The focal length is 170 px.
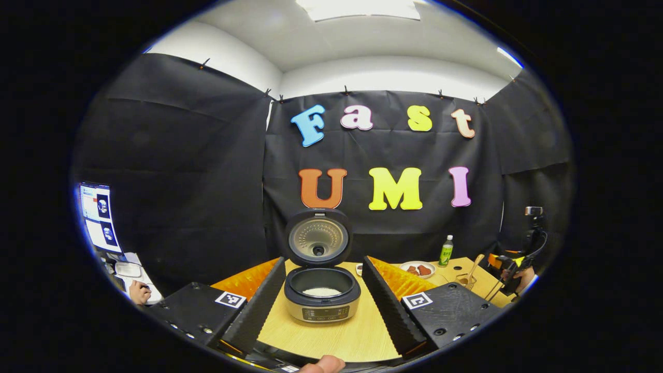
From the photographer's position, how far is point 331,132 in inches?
41.73

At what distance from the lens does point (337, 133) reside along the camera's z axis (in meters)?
1.05

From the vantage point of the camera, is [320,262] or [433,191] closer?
[320,262]

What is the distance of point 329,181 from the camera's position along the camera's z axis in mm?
1045

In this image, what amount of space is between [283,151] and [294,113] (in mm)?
360

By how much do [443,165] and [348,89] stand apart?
3.029ft

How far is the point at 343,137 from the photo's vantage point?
1047mm

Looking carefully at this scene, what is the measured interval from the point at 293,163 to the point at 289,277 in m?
0.84

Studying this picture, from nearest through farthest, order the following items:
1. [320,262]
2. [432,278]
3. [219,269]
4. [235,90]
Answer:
[320,262] → [432,278] → [219,269] → [235,90]

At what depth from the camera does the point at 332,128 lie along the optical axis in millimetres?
1060

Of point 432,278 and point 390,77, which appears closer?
point 432,278

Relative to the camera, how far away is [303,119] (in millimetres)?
1092

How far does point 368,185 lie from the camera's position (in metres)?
1.00

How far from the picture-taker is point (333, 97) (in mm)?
1064

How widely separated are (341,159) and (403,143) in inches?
16.96

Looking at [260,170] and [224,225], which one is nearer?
[224,225]

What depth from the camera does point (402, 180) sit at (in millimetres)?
963

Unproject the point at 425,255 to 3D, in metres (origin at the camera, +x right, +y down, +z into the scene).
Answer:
(0.612, 0.492, 0.871)

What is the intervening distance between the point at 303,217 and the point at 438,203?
0.86 m

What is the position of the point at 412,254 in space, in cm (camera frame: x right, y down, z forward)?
(51.9, 47.6, 89.3)

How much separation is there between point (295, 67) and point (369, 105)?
154.8 cm

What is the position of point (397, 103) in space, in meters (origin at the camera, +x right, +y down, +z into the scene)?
(0.466, -0.694, 0.967)

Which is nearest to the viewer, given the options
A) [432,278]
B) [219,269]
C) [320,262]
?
[320,262]
